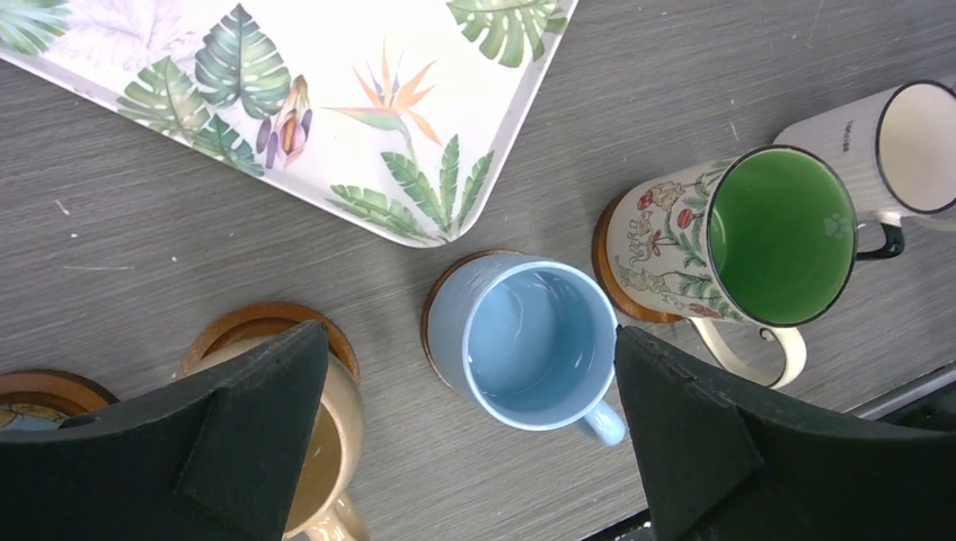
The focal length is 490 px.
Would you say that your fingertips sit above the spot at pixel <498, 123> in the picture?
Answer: No.
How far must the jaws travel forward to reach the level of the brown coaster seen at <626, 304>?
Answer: Estimated 0.135 metres.
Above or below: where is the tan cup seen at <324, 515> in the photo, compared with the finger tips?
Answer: The tan cup seen at <324, 515> appears below the finger tips in the photo.
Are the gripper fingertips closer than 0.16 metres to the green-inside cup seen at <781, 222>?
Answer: No.
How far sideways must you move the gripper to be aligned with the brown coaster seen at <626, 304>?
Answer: Estimate: 0.114 metres right.
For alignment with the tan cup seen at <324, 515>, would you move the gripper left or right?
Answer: Hmm, left.
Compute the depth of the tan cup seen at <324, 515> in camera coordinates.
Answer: 0.240 metres, roughly.
